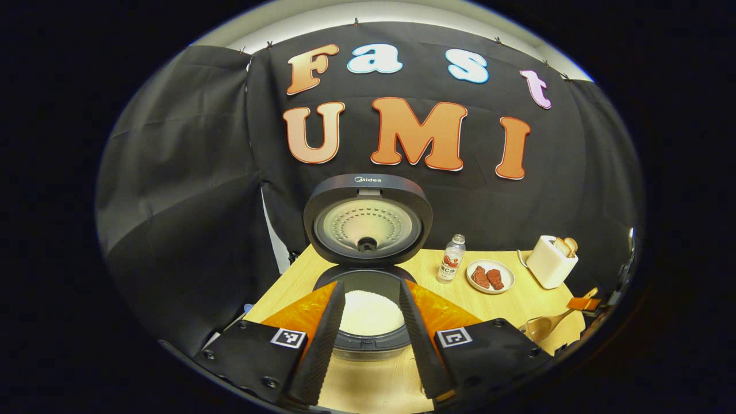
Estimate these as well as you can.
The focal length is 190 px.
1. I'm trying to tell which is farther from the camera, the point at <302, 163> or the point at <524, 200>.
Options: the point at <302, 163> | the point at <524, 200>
the point at <302, 163>
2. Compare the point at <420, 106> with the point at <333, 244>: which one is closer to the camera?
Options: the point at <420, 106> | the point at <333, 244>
the point at <333, 244>
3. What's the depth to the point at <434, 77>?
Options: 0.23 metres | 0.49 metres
0.49 metres
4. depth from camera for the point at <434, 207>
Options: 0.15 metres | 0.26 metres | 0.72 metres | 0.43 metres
0.72 metres
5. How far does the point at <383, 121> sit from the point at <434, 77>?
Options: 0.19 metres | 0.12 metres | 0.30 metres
0.30 metres
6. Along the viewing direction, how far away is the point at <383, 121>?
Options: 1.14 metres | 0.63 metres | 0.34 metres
0.63 metres
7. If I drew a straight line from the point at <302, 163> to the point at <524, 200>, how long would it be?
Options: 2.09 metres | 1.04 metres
1.04 metres
